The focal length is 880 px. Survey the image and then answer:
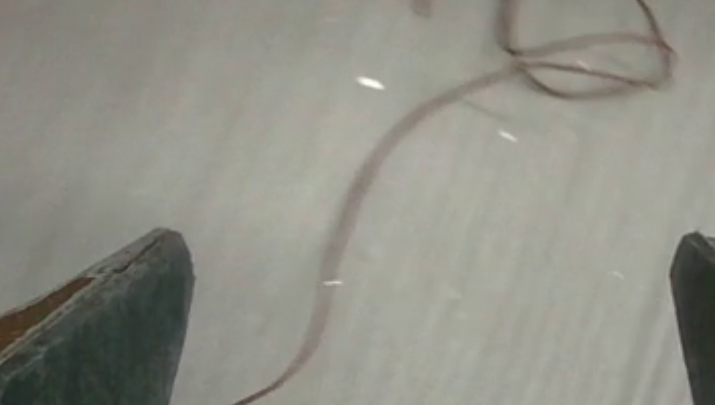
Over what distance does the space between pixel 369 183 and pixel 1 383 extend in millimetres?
268

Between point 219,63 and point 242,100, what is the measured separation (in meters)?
0.016

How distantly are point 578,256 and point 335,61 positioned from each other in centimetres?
13.2

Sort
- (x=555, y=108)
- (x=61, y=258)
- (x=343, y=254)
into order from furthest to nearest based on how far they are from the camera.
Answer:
(x=555, y=108) → (x=343, y=254) → (x=61, y=258)

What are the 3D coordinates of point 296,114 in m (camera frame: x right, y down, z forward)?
(-0.023, -0.035, 0.348)

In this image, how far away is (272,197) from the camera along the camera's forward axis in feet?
1.127

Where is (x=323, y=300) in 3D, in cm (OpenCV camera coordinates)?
(-1.2, 3.8, 34.6)

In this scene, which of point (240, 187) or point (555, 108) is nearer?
point (240, 187)

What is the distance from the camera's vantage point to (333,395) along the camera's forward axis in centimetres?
34.5

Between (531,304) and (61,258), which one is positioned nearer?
(61,258)

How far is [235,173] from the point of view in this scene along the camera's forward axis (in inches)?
13.44

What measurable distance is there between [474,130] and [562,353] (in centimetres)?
10.1

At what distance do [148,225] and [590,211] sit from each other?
0.596ft

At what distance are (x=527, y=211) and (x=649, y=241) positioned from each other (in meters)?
0.060

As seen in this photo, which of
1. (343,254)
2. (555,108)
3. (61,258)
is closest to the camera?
(61,258)

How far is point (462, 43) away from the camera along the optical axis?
1.199 ft

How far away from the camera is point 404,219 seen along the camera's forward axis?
13.98 inches

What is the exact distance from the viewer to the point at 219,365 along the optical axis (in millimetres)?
336

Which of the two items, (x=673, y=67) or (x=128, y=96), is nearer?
(x=128, y=96)

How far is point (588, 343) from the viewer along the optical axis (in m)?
0.370

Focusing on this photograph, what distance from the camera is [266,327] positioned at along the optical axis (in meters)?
0.340

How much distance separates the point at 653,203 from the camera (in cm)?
38.1

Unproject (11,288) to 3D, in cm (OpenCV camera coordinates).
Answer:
(-11.9, 2.9, 32.2)
